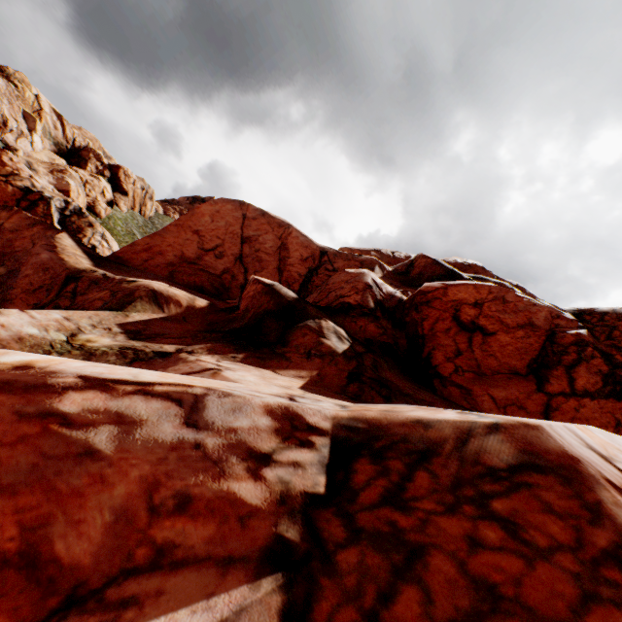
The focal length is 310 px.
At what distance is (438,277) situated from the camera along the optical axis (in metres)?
23.8

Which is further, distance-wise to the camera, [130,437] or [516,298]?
[516,298]

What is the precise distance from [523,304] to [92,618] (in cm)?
1549

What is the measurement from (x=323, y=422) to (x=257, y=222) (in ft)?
82.2

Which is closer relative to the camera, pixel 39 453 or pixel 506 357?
pixel 39 453

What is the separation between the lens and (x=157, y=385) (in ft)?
14.5

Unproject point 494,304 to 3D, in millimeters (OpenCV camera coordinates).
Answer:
(7731, -267, 13125)

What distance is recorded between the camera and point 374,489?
362 cm

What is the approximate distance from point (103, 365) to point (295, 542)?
3.95m

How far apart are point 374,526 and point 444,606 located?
2.69 feet

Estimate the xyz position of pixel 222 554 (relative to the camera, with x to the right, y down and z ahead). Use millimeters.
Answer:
(-856, 2342, 2992)

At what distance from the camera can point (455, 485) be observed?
3.47m

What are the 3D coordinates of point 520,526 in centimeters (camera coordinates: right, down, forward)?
(200, 206, 297)

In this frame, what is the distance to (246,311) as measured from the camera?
15180 mm

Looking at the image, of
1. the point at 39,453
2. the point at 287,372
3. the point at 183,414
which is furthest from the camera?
the point at 287,372

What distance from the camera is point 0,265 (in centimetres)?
1627

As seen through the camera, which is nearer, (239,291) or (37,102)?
(239,291)

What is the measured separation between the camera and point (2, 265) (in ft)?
53.4

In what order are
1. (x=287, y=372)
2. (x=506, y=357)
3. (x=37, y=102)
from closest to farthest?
(x=287, y=372)
(x=506, y=357)
(x=37, y=102)

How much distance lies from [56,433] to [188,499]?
152 cm

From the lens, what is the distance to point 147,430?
3570mm

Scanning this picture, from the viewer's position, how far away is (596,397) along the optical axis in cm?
1103

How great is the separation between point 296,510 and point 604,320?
1666cm
